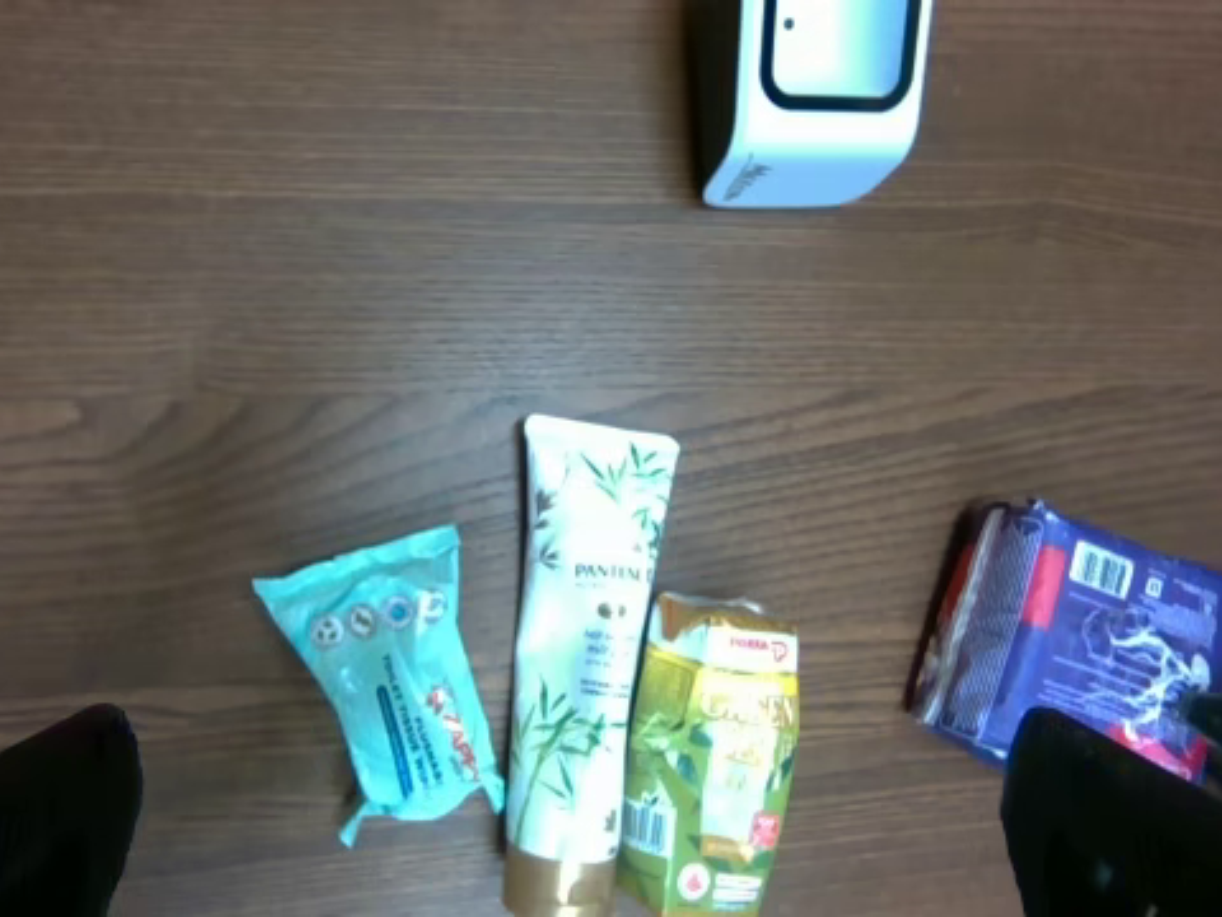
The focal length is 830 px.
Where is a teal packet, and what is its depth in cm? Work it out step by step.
Pixel: (365, 610)
Endpoints: (354, 552), (415, 818)
Span in the image = sqrt((415 - 354)**2 + (818 - 552)**2) = 273 px
Physical span ~ 11.3 cm
Distance from the camera = focal length * physical span / span in the image = 830 * 11.3 / 273 = 34.4 cm
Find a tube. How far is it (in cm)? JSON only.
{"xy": [596, 467], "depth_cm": 37.4}
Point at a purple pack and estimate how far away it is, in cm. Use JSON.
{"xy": [1090, 622], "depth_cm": 38.2}
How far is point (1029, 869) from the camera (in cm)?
8.2
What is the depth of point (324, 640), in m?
0.335
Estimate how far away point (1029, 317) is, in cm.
44.9
